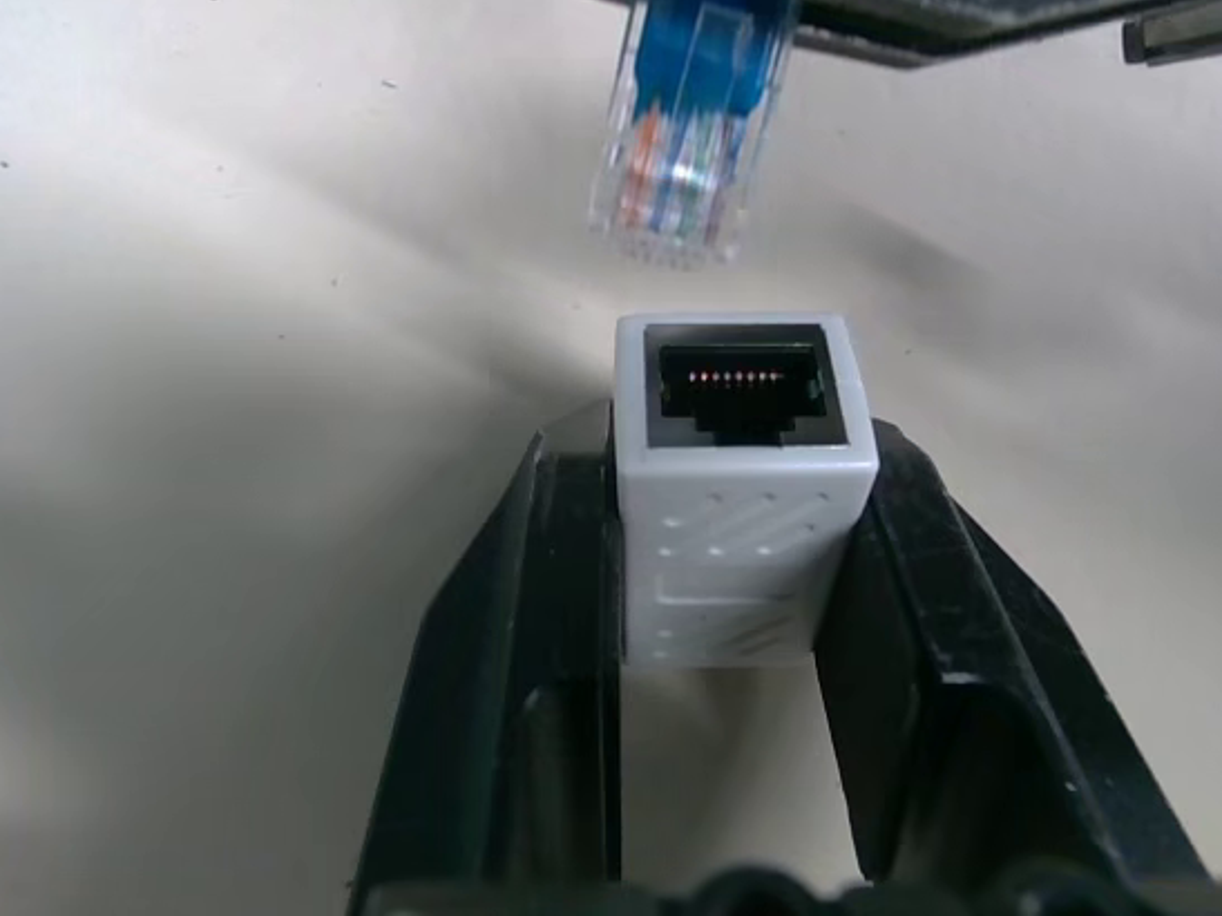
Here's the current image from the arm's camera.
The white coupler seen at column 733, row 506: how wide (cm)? 2.1 cm
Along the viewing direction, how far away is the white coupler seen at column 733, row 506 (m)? 0.073 m
